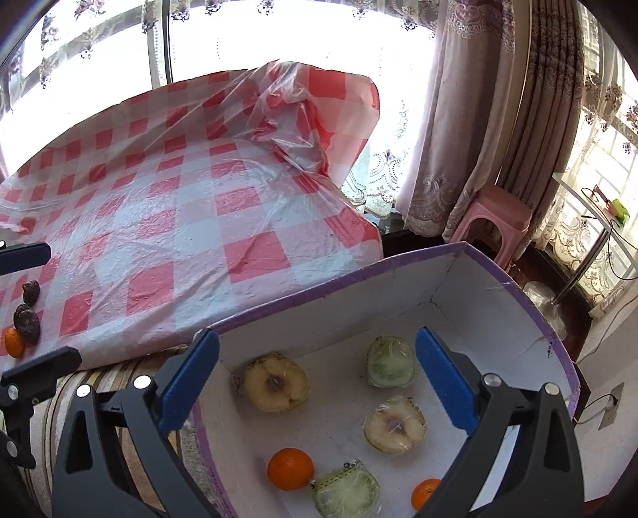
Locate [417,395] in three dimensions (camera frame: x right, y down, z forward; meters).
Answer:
(0.115, 0.155, 0.237)

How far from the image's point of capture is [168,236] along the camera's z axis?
0.819ft

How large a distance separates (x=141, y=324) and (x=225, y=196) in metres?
0.201

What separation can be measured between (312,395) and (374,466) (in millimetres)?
108

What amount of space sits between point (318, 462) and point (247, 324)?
162mm

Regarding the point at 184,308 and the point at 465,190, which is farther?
the point at 465,190

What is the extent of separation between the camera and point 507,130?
2.723ft

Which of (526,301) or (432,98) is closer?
(526,301)

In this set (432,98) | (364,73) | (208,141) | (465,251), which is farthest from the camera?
(432,98)

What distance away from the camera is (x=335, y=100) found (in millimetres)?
305

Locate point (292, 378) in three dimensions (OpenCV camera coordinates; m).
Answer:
(-0.026, 0.116, 0.226)

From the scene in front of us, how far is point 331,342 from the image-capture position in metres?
0.282

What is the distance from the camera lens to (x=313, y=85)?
11.45 inches

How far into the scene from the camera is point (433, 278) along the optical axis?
28.7 centimetres

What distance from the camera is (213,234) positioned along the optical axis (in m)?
0.252

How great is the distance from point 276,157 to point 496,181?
1.364 m

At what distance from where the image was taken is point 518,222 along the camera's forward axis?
0.747m
